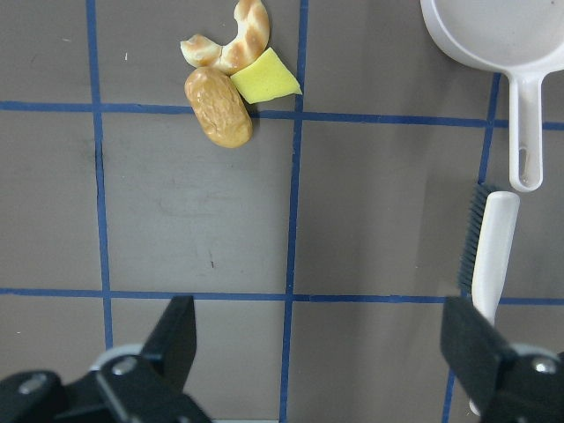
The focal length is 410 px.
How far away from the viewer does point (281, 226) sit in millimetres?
522

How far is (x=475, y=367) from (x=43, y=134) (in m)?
0.53

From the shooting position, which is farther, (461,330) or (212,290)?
(212,290)

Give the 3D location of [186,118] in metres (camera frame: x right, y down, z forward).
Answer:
(-0.122, -0.113, 0.500)

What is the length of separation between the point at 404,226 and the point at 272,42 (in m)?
0.28

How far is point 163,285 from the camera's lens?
52.4 centimetres

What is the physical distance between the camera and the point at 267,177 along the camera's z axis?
20.20 inches

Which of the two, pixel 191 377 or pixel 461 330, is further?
pixel 191 377

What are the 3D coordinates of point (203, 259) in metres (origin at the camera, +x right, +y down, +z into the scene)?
(-0.106, 0.063, 0.523)

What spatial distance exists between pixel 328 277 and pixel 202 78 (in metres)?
0.29

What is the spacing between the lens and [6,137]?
1.616 feet

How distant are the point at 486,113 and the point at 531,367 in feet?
1.60

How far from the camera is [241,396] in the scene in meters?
0.55

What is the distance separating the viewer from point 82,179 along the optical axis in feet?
1.65

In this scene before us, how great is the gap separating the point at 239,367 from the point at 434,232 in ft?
1.03

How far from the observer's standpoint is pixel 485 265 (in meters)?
0.48

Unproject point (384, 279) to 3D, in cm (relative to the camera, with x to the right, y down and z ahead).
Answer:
(13.0, 9.1, 53.5)

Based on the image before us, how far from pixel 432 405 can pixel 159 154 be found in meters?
0.49

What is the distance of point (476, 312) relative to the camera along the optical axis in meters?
0.12

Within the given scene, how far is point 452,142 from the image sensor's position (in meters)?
0.52
